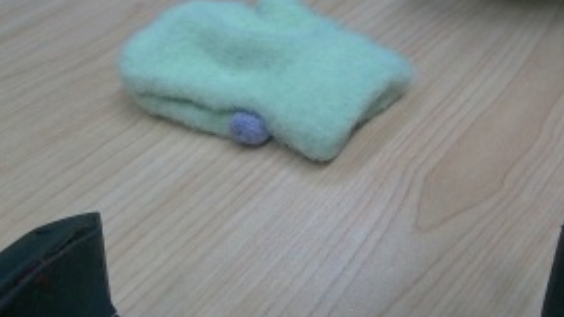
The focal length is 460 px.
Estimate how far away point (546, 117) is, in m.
0.170
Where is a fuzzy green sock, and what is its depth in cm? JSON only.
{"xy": [257, 71], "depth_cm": 18.0}
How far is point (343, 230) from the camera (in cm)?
14.7
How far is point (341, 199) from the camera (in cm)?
15.5
